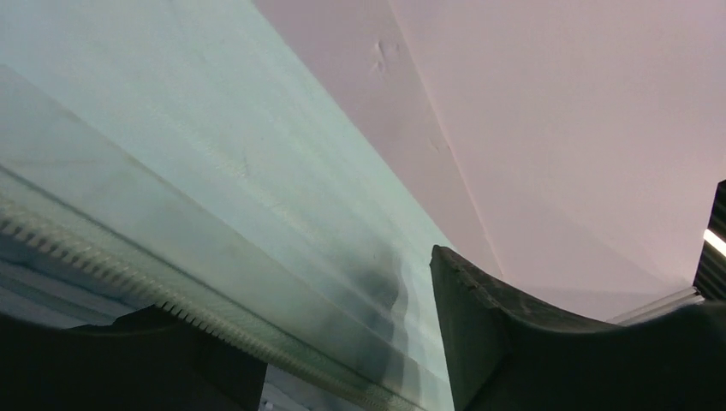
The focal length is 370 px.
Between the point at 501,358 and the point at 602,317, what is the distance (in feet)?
3.130

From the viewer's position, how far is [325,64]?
13.10 inches

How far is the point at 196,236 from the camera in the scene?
86mm

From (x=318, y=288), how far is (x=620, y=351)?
3.38 inches

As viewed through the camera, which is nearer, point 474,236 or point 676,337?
point 676,337

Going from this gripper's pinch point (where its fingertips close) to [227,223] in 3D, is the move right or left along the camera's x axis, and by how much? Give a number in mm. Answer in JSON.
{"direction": "left", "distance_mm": 32}

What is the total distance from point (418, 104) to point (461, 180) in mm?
126

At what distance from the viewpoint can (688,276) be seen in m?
0.788

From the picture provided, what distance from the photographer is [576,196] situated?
0.535 m

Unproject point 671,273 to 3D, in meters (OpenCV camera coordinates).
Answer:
(0.645, 0.140, 0.764)

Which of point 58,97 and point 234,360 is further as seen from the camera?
point 234,360

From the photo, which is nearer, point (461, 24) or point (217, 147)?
point (217, 147)

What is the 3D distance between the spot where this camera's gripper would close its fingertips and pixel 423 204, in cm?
33.3

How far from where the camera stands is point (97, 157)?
0.242ft

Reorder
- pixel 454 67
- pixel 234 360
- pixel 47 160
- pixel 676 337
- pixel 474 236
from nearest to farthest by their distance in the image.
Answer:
pixel 676 337
pixel 47 160
pixel 234 360
pixel 454 67
pixel 474 236

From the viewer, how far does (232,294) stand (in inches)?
3.62

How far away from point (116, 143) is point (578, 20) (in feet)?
1.424

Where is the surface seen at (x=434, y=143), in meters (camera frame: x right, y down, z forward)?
(0.080, -0.071, 0.415)

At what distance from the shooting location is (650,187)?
56.0 centimetres

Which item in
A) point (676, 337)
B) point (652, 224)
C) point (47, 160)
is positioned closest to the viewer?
point (676, 337)

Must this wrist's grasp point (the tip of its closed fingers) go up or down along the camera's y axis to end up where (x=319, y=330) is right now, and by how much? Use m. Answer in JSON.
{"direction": "down", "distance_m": 0.019}

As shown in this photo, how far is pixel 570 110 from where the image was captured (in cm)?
43.2

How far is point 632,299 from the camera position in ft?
2.659

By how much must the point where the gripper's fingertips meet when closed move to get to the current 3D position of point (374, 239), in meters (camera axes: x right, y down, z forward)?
(0.008, -0.004, 0.008)

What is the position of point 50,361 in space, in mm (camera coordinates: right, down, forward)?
(-37, 18, 43)

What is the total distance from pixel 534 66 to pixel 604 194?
27.2cm

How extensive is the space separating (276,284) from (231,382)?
0.086 feet
